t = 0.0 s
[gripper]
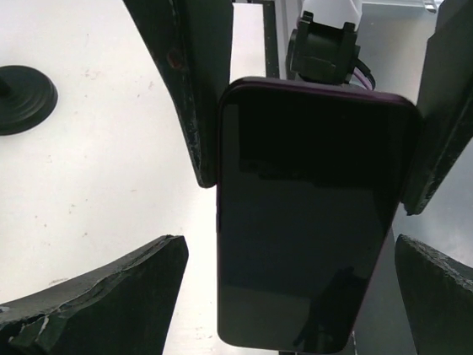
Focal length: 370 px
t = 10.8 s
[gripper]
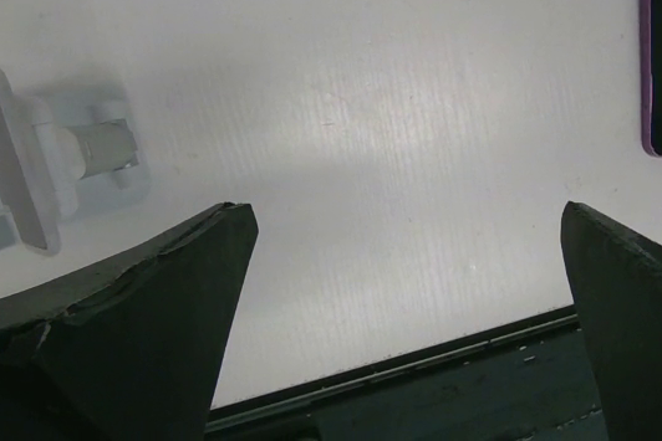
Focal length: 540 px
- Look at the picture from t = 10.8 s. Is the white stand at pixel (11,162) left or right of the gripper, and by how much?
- 0.127 metres left to line up with the white stand at pixel (11,162).
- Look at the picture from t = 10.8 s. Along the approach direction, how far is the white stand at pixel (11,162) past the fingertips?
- 0.025 metres along the approach axis.
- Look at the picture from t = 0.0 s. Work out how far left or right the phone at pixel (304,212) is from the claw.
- 0.007 metres right.
